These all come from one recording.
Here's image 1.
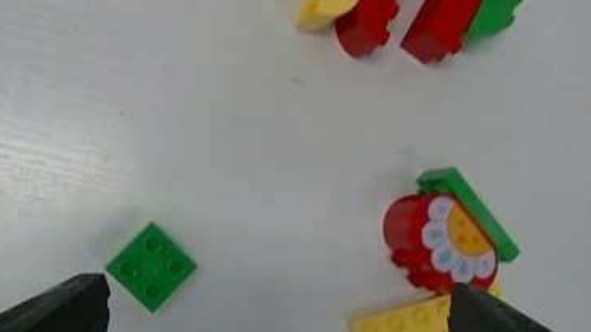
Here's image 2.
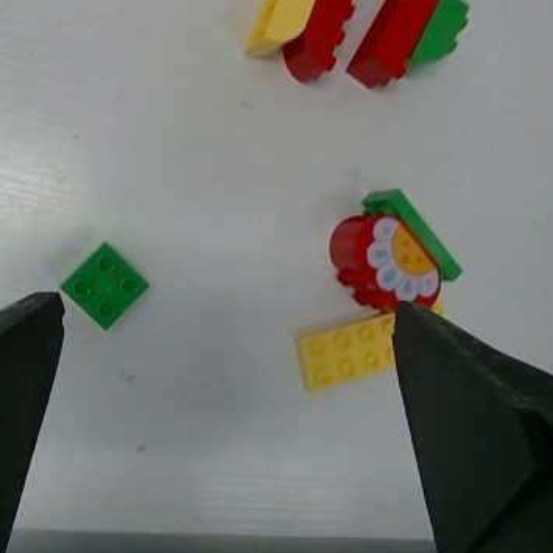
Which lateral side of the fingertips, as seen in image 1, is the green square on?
left

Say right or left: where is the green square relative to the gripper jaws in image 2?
left

